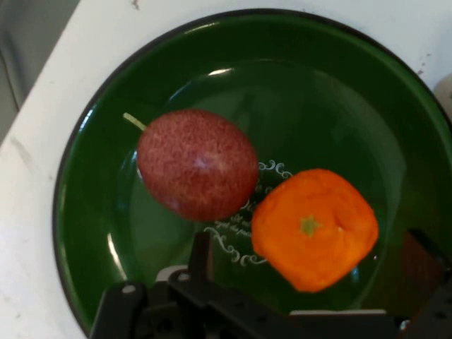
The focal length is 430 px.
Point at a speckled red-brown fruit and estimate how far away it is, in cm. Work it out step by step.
Pixel: (197, 163)
Edge pixels: (145, 129), (248, 198)
Size in pixels = √((248 - 145)² + (198 - 129)²) = 124 px
Actual size ≈ 6.4 cm
Depth = focal length × actual size / size in pixels = 430 × 6.4 / 124 = 22.2 cm
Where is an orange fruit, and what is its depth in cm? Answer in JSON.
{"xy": [313, 227], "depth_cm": 20.3}
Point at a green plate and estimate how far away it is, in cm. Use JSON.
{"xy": [92, 212], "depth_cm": 25.4}
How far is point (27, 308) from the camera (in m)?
0.269
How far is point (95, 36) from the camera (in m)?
0.298
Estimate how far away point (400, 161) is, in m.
0.238
